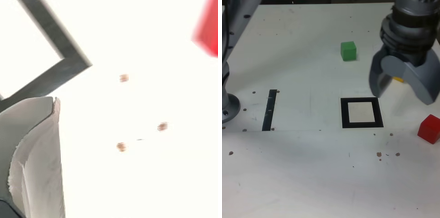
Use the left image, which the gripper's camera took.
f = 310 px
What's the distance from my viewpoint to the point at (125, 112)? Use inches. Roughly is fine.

The depth is 10 in.

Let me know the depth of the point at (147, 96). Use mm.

Roughly 259 mm.

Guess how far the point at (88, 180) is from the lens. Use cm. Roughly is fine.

30 cm from the camera.

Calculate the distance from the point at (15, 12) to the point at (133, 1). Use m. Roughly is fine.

My estimate is 0.09 m.

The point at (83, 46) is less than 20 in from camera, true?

Yes

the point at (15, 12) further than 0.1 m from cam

Yes

